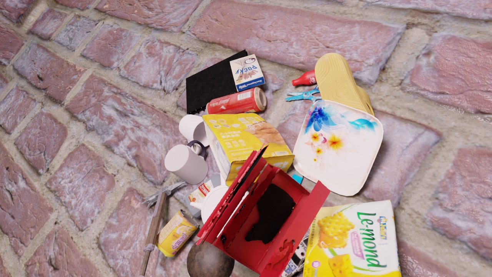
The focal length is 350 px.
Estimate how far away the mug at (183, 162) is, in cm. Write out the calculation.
Edges: (193, 140), (193, 184)
True span ≈ 12.3 cm
Apparent span = 184 − 140 = 44 px
Depth = focal length × true span ÷ apparent span = 350 × 12.3 ÷ 44 = 97.8 cm
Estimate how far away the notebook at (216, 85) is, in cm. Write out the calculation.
Edges: (185, 85), (247, 54)
True span ≈ 22.1 cm
Apparent span = √((247 − 185)² + (85 − 54)²) = 69 px
Depth = focal length × true span ÷ apparent span = 350 × 22.1 ÷ 69 = 112.1 cm
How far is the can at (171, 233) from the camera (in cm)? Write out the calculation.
Edges: (191, 216), (161, 251)
True span ≈ 11.6 cm
Apparent span = √((191 − 161)² + (251 − 216)²) = 46 px
Depth = focal length × true span ÷ apparent span = 350 × 11.6 ÷ 46 = 88.3 cm
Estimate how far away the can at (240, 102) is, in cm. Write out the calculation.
Edges: (207, 113), (265, 96)
True span ≈ 17.4 cm
Apparent span = √((265 − 207)² + (113 − 96)²) = 60 px
Depth = focal length × true span ÷ apparent span = 350 × 17.4 ÷ 60 = 101.5 cm
